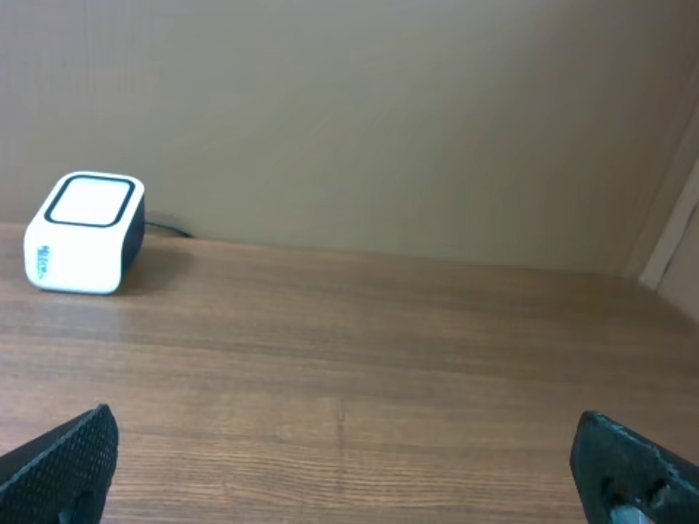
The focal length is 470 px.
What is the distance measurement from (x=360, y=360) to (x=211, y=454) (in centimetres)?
16.2

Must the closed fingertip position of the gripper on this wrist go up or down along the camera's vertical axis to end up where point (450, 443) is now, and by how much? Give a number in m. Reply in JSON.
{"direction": "down", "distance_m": 0.103}

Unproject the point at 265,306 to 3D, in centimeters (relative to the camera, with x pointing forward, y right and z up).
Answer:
(49.5, -8.7, -4.6)

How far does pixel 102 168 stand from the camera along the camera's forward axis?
57.4cm

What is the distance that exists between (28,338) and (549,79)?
62.4cm

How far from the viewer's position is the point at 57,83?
1.729 ft

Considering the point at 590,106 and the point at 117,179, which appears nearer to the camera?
the point at 117,179

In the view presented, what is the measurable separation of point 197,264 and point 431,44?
378 mm

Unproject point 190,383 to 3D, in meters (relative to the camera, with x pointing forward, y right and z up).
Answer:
(0.373, -0.126, -0.096)

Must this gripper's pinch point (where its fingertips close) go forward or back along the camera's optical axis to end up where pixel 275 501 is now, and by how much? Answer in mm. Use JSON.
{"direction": "forward", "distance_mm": 195}

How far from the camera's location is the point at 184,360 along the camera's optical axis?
39.8 centimetres

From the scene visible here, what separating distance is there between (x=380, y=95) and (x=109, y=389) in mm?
428

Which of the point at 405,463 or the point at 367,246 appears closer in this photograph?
the point at 405,463

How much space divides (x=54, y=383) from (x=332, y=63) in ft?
1.41

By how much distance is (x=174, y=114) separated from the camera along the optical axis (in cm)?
55.5

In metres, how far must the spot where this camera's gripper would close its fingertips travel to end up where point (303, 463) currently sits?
0.25

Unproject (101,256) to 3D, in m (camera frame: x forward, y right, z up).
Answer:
(0.452, -0.240, 0.005)

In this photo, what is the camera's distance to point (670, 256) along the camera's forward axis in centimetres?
67.3

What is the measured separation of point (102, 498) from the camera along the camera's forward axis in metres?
0.09

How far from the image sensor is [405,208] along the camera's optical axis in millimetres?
637

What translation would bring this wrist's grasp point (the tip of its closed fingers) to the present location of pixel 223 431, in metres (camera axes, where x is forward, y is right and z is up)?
(0.240, -0.088, -0.086)

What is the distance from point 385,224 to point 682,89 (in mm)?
418

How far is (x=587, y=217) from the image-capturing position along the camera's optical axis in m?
0.67

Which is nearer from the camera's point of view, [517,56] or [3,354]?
[3,354]

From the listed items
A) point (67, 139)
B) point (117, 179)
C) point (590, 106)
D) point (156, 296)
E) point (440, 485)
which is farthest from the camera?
point (590, 106)

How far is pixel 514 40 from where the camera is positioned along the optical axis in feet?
1.83

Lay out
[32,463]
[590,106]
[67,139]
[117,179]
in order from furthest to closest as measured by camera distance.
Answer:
1. [590,106]
2. [67,139]
3. [117,179]
4. [32,463]
